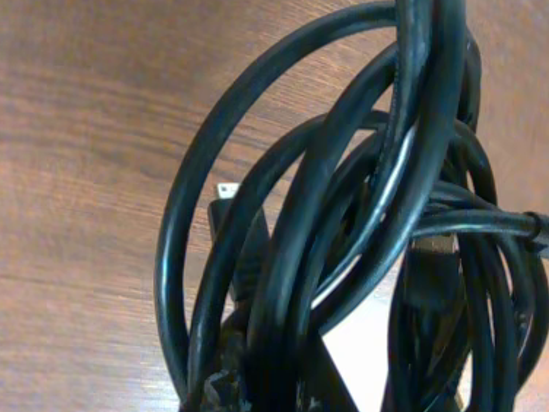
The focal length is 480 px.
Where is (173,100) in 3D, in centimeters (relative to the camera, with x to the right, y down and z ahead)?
(-5.1, -5.4, 23.9)

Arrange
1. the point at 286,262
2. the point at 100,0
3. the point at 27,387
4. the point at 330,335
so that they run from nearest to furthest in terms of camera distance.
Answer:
the point at 286,262
the point at 100,0
the point at 27,387
the point at 330,335

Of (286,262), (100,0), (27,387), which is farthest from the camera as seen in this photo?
(27,387)

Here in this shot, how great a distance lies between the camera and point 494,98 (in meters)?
0.318

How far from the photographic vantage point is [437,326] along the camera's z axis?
13.0cm

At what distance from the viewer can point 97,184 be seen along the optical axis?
23.4cm

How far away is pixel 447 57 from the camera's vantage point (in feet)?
0.258

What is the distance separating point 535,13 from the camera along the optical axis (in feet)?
1.045

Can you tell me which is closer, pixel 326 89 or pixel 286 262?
pixel 286 262

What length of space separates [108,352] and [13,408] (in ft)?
0.165

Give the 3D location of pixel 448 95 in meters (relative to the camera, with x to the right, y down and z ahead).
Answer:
(0.029, -0.019, 0.079)

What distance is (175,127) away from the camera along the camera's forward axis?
0.243 metres

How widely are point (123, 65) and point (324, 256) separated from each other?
18.2 centimetres

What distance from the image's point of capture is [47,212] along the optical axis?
0.228 metres

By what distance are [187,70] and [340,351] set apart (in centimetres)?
19.6

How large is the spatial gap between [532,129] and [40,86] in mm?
316

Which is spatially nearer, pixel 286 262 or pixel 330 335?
pixel 286 262

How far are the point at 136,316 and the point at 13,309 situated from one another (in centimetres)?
5.8

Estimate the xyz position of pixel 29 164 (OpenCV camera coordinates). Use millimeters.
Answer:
(-114, -19, 221)

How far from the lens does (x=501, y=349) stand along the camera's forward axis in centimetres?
12.0

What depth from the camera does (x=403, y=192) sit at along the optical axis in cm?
8.3

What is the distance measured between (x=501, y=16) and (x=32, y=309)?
33.0cm

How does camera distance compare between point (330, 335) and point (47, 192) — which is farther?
point (330, 335)
